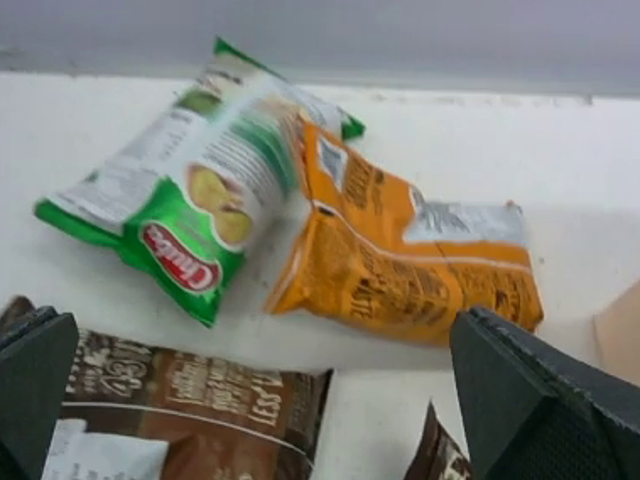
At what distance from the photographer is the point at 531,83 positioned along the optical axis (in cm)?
74.8

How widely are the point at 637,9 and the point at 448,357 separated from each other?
16.47 inches

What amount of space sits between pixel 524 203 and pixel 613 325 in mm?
155

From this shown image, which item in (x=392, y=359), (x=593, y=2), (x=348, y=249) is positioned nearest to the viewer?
(x=348, y=249)

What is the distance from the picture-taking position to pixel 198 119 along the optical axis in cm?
57.0

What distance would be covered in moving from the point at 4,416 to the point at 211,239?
414 millimetres

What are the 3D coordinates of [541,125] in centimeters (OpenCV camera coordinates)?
(23.7, -12.3, 71.9)

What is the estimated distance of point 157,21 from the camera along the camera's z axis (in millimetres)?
695

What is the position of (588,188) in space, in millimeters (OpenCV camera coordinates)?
(273, -52, 682)

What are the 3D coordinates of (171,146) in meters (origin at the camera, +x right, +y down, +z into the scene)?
(-0.126, -0.079, 0.555)

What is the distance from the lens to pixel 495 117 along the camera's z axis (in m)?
0.720

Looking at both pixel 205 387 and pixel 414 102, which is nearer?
pixel 205 387

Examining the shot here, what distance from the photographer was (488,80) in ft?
2.453

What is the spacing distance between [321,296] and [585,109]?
44.2cm

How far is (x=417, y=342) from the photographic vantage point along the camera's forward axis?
530 mm

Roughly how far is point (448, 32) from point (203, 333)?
413 millimetres

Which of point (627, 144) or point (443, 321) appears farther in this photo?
point (627, 144)

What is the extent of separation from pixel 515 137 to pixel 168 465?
1.598 ft

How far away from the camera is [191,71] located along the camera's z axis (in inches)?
28.48

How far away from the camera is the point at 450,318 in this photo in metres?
0.499

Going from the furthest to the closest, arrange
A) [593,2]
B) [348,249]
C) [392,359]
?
[593,2] → [392,359] → [348,249]

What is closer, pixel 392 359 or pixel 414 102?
pixel 392 359

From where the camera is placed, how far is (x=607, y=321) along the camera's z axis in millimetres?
581
